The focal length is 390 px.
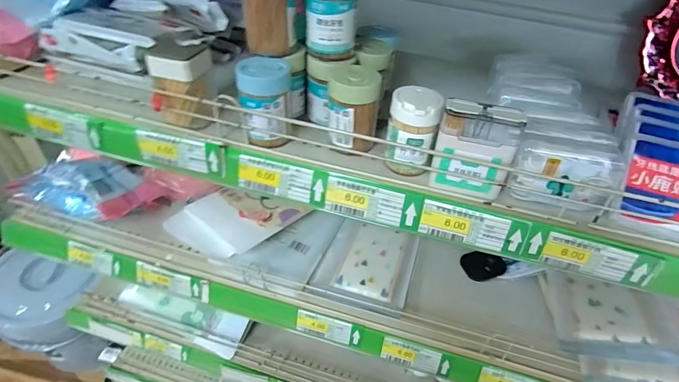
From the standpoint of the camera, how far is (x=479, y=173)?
346mm

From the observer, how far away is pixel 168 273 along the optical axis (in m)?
0.601

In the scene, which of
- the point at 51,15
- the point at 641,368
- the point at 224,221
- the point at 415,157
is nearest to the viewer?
the point at 415,157

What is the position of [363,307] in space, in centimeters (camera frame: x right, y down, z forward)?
(3.4, 16.0, 54.1)

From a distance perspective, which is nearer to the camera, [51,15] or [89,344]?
[51,15]

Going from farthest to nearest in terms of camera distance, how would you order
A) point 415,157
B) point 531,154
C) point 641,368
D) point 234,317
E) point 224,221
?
point 234,317
point 224,221
point 641,368
point 415,157
point 531,154

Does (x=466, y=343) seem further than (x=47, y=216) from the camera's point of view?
No

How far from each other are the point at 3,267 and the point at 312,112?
1265mm

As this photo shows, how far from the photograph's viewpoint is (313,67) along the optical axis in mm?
402

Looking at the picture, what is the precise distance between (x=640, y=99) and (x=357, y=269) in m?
0.412

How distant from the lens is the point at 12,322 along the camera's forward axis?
1182 mm

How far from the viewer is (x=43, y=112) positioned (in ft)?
1.476

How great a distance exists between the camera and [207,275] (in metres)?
0.597

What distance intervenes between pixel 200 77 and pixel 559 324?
20.59 inches

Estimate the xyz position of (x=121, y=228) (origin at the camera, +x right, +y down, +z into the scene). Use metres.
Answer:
(-0.346, 0.059, 0.653)

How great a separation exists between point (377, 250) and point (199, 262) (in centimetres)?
27.0

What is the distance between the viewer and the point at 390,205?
372 millimetres

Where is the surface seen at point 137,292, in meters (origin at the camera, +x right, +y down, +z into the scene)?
(-0.396, 0.200, 0.809)

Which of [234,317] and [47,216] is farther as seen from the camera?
[234,317]

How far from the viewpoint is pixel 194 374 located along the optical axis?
0.951m

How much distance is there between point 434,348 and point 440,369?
0.093 ft

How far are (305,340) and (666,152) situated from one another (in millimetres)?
638

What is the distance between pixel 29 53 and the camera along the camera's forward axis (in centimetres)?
50.7
